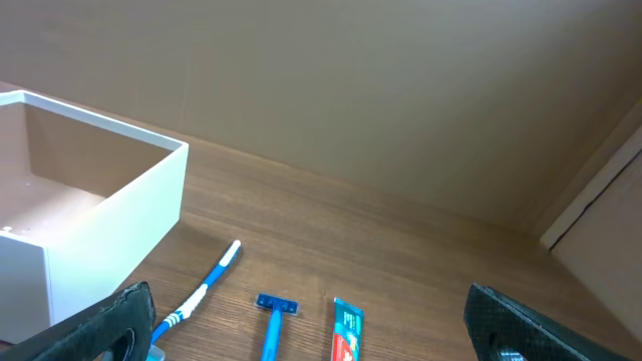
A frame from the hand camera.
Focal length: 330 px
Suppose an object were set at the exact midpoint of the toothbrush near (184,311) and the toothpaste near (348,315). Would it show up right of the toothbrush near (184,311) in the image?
yes
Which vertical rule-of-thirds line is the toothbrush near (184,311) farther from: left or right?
right
